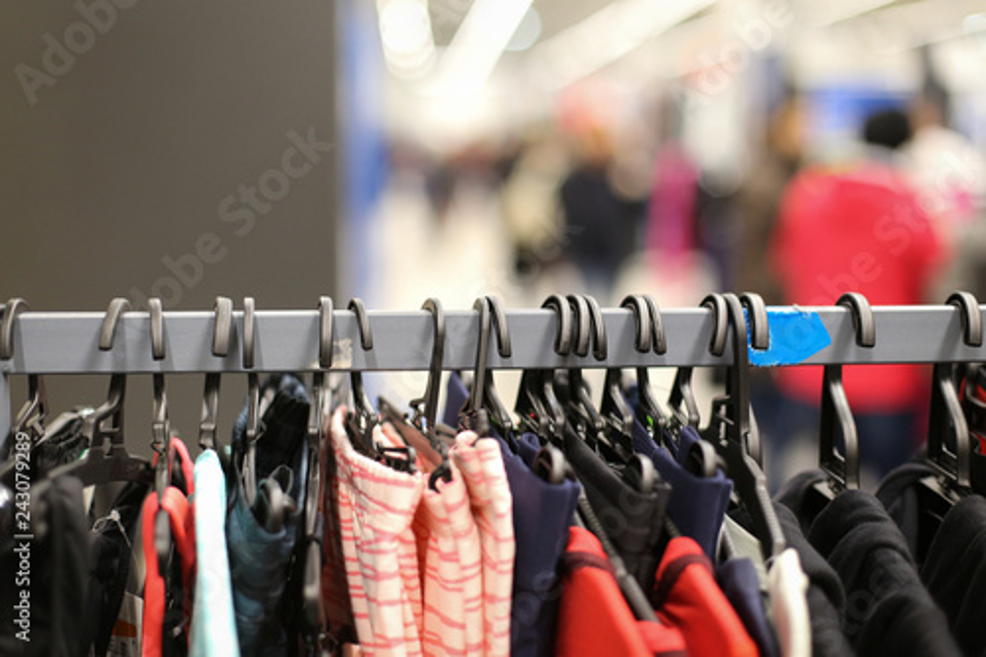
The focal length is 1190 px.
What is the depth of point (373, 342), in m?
0.73
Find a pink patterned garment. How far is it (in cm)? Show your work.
Position in the image: (377, 547)
Edge pixels: (344, 409), (395, 656)
Size in pixels = √((395 − 344)² + (656 − 409)²) = 252 px
Real size ≈ 13.3 cm
Distance from the camera = focal length × real size / size in pixels = 1190 × 13.3 / 252 = 62.8 cm
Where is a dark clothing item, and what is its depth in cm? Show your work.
Position in the image: (537, 549)
Edge pixels: (535, 437), (535, 654)
Size in pixels = 654 − 437 = 217 px
Real size ≈ 11.6 cm
Distance from the camera = focal length × real size / size in pixels = 1190 × 11.6 / 217 = 63.6 cm
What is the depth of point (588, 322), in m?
0.74
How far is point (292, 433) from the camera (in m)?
0.77
